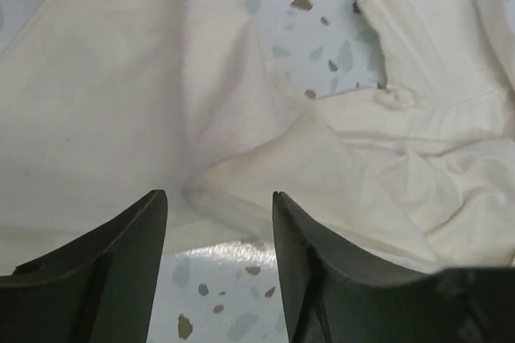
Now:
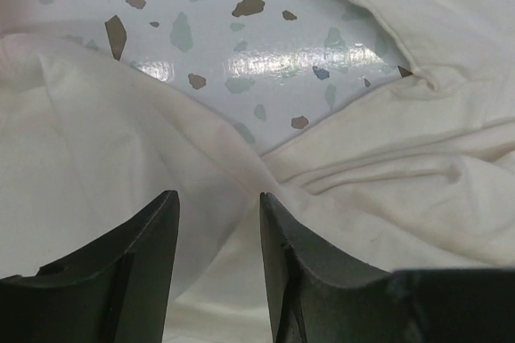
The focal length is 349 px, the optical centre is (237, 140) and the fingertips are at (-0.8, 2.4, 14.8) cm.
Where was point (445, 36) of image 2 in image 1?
[410, 70]
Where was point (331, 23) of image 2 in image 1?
[348, 37]
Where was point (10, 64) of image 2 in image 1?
out of view
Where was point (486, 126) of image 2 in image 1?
[415, 138]
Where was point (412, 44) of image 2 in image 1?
[394, 66]
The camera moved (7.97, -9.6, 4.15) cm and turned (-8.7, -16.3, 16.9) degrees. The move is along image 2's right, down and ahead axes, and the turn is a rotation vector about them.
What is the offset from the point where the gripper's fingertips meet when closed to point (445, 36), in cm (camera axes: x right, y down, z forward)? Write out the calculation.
Same point in image 1: (410, 70)
Lens distortion: small
Corrected for the turn = (410, 70) rotated by (8.7, 16.3, -16.9) degrees = (526, -88)
Parallax in y = -88 − 36 = -124 px
Pixels from centre = -88 − 140 = -228 px
Depth = (focal length × move down − pixels from centre × move ahead) ÷ parallax = (349 × (-9.6) − (-228) × 4.15) ÷ (-124) = (-3350.4 − (-946.2)) ÷ (-124) = -2404.2 ÷ (-124) = 19.4 cm
Right of the camera ≈ 11.7 cm
Down from the camera ≈ -5.9 cm
Offset = (right, down, depth) − fingertips = (11.7, -5.9, 19.4) − (-0.8, 2.4, 14.8) = (12.5, -8.3, 4.6) cm
If I closed now, would that point be between the fingertips? no
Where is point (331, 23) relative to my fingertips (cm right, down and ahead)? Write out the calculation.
Same point in image 1: (348, 37)
Lens distortion: small
Corrected for the turn = (348, 37) rotated by (8.7, 16.3, -16.9) degrees = (430, -94)
Parallax in y = -94 − 23 = -117 px
Pixels from centre = -94 − 140 = -234 px
Depth = (focal length × move down − pixels from centre × move ahead) ÷ parallax = (349 × (-9.6) − (-234) × 4.15) ÷ (-117) = (-3350.4 − (-971.1)) ÷ (-117) = -2379.3 ÷ (-117) = 20.3 cm
Right of the camera = (x − centre x) × depth ÷ focal length = (331 − 237) × 20.3 ÷ 349 = 5.5 cm
Down from the camera = (y − centre y) × depth ÷ focal length = (23 − 140) × 20.3 ÷ 349 = -6.8 cm
Offset = (right, down, depth) − fingertips = (5.5, -6.8, 20.3) − (-0.8, 2.4, 14.8) = (6.3, -9.2, 5.5) cm
If I closed now, would that point be between the fingertips? no
